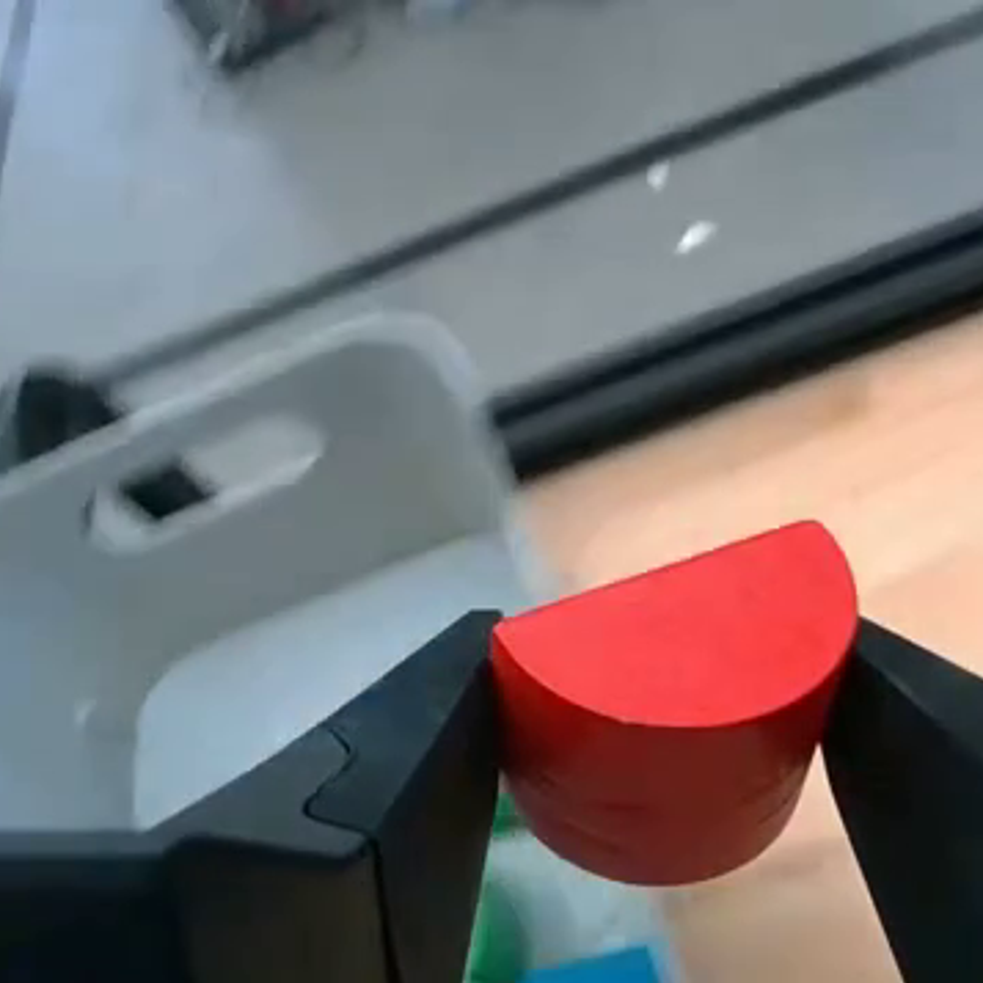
Would a gripper entering from the left border of the photo reach the red half-round block at (x=675, y=662) sooner than one entering from the right border?
1. yes
2. no
2
If air were blown at the red half-round block at (x=675, y=662) from the outside inward toward the photo's middle, which way would the red half-round block at (x=675, y=662) be pushed, left or right?
1. right
2. left
2
Suppose you stand behind the camera facing the same way. Which shoulder, right or left, is the grey tray at (x=64, y=634) closer to?
1. right
2. left
2
